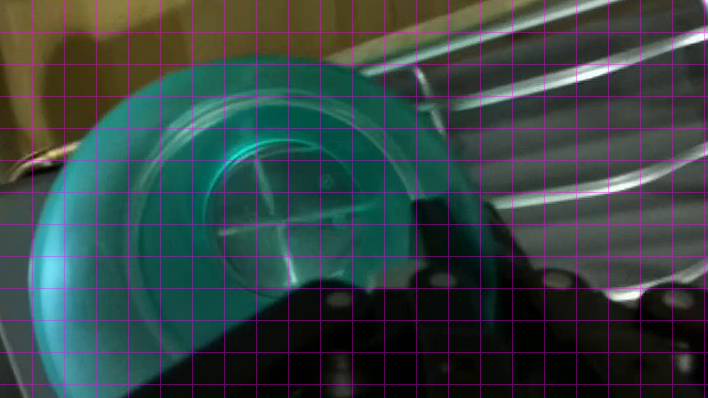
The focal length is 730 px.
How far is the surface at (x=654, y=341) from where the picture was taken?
10.5 cm
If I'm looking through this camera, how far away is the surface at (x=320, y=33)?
33.0 cm
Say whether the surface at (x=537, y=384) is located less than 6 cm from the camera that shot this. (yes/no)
No
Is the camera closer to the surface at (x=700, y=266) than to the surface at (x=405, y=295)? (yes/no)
No
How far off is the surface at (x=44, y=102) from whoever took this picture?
44.6 cm
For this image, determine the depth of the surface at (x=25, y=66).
44.7 cm
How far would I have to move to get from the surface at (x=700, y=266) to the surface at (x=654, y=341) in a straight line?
13.9 cm
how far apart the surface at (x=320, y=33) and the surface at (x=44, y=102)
21.3 cm
